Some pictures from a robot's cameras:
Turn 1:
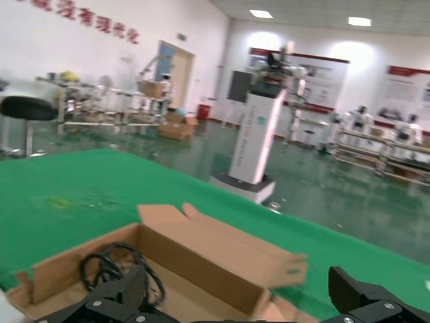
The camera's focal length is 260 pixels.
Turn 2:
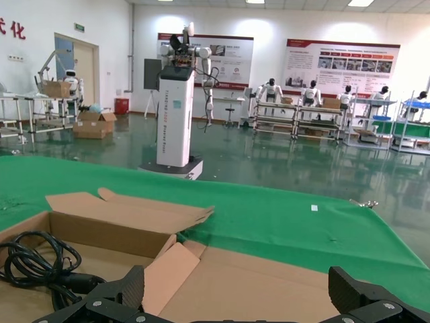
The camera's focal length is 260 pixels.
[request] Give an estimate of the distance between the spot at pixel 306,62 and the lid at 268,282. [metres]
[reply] 6.73
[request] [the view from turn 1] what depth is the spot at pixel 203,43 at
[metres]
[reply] 6.96
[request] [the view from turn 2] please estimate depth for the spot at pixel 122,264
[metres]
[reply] 0.43
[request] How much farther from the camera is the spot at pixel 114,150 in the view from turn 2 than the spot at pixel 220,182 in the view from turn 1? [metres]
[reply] 1.71
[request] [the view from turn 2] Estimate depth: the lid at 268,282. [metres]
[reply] 0.40
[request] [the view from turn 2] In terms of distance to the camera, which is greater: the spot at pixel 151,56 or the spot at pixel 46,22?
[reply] spot at pixel 151,56
